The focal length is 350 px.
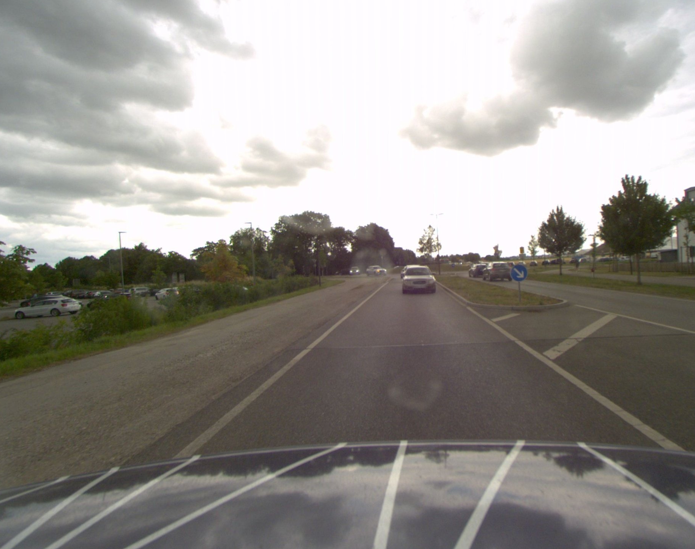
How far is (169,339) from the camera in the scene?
11062mm

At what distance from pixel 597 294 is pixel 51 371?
18.1 meters

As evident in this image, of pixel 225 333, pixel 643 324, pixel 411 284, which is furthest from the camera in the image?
pixel 411 284

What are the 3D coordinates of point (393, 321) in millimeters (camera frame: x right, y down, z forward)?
(1421, 1365, 10039)

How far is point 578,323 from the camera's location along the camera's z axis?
797 cm

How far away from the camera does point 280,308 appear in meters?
17.0

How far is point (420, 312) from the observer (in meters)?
11.4

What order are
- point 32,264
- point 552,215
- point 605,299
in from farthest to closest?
point 552,215 → point 32,264 → point 605,299

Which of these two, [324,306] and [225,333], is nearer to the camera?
[225,333]

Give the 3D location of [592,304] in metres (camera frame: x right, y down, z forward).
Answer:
(8.94, 1.10, 11.26)

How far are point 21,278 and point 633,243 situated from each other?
27.9 meters

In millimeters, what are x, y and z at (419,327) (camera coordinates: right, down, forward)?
(1944, 1375, 8782)

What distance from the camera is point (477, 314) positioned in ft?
34.0

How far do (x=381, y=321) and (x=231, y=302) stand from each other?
16105 mm

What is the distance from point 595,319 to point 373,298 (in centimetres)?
997

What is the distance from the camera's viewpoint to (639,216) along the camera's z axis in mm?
17675

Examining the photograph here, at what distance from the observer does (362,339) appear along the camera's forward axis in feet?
25.6

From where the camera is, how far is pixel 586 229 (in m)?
29.2

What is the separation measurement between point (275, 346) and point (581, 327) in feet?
23.7

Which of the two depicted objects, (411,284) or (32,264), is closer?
(32,264)

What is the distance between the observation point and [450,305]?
1285 cm

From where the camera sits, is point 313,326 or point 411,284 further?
point 411,284

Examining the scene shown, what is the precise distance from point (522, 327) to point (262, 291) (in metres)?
19.7
